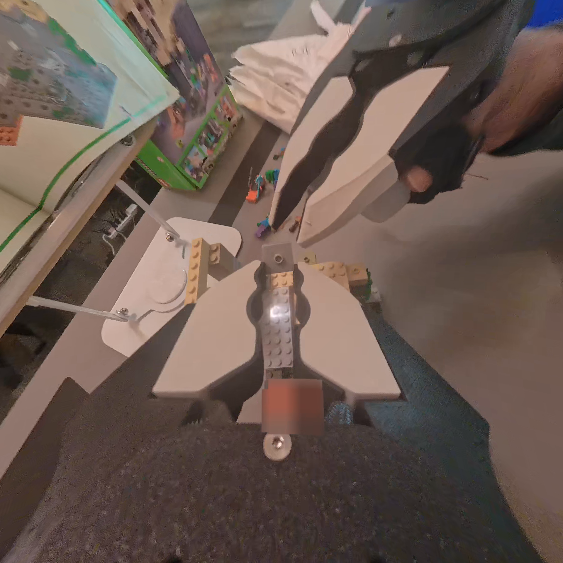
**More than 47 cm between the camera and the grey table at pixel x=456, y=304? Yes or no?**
No

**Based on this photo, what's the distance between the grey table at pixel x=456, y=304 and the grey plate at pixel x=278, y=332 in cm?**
Approx. 21.0 cm

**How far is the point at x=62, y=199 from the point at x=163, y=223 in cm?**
Approx. 14.1 cm

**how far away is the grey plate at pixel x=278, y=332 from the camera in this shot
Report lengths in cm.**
Approx. 14.3 cm

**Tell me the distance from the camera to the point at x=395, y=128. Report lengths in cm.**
Approx. 10.1 cm

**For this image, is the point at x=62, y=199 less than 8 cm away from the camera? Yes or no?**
No

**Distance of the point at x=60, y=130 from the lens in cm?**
Approx. 16.9 cm

